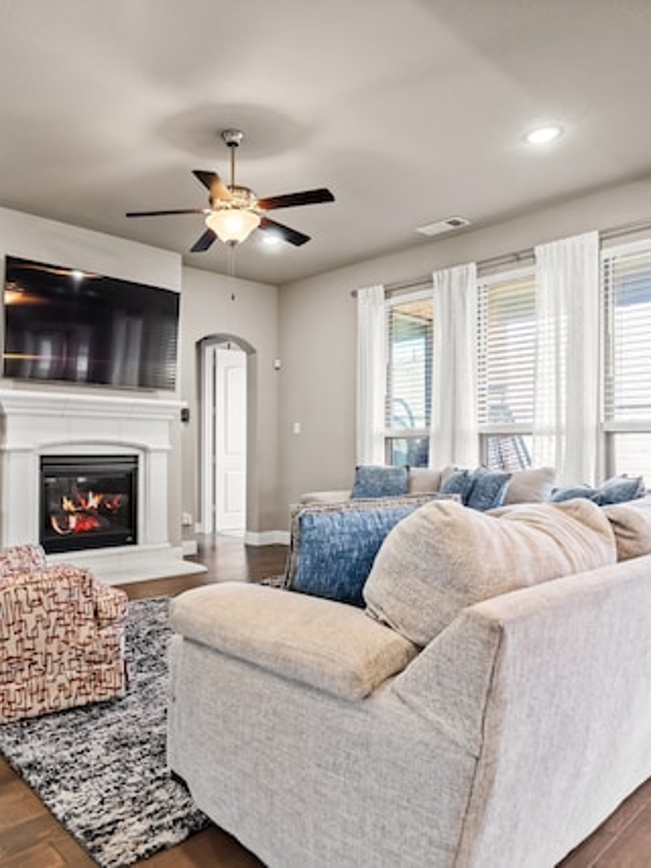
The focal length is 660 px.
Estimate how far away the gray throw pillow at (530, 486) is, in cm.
452.3
